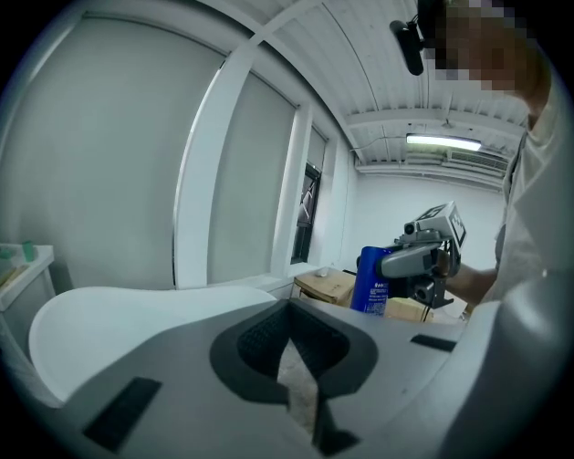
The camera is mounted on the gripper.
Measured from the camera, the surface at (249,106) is 103 centimetres away.
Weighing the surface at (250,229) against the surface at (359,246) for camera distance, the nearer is the surface at (250,229).
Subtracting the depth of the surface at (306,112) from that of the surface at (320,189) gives 75 centimetres.
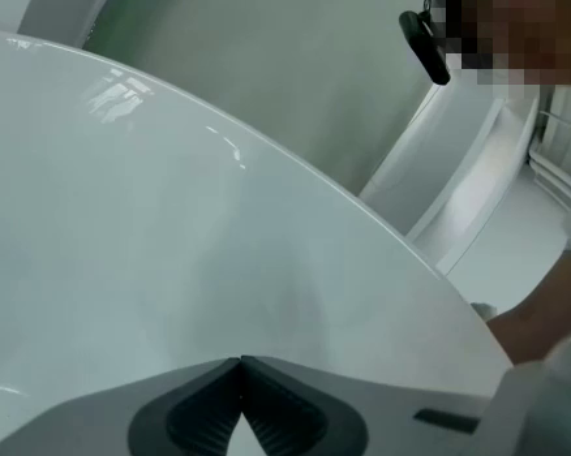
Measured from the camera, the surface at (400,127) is 58 centimetres away.
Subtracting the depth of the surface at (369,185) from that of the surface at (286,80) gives -30 centimetres.
